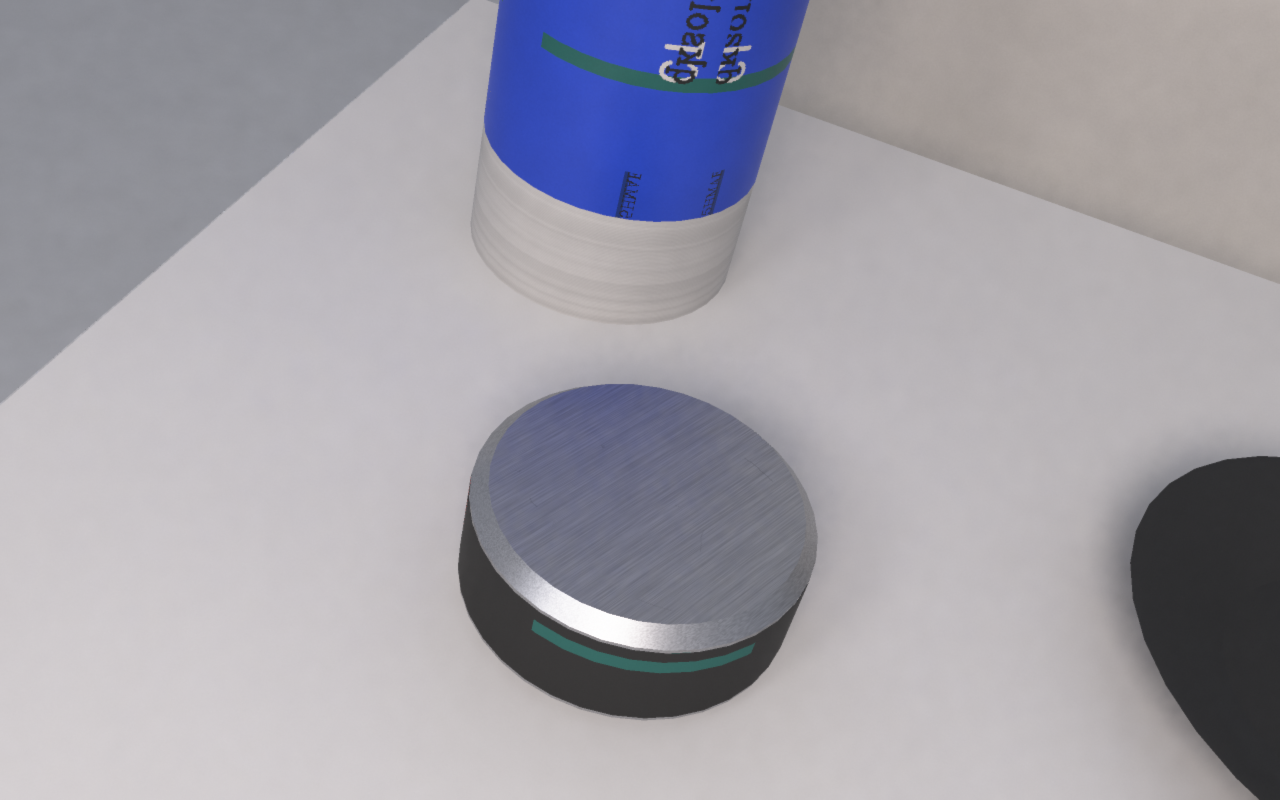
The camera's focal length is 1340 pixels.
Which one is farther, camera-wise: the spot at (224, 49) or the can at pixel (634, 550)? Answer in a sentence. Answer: My answer is the spot at (224, 49).
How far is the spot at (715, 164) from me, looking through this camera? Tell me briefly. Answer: Approximately 15.2 inches.
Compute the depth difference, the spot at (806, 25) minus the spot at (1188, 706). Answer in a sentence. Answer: Depth difference is 11.5 inches.
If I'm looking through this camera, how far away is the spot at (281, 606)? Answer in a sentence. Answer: The camera is 12.5 inches from the spot at (281, 606).
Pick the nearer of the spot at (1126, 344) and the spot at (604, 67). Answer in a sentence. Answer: It looks like the spot at (604, 67) is nearer.
